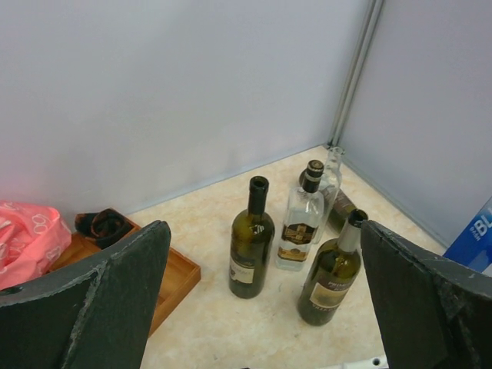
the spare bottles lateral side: Left.
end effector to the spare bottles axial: 202 millimetres.
